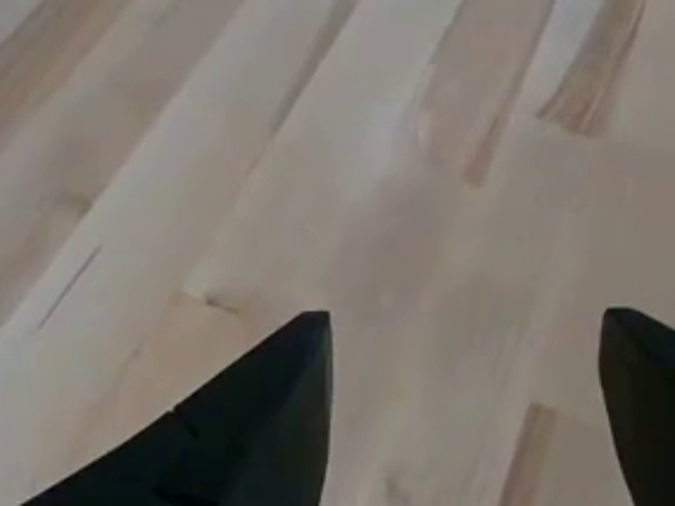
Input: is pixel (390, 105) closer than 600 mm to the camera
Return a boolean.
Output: true
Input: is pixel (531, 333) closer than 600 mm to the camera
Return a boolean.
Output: true
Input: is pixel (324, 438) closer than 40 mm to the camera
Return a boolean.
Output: false
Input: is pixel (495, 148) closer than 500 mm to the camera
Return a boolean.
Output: true
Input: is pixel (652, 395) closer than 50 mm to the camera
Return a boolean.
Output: false
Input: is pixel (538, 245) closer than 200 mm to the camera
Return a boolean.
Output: false
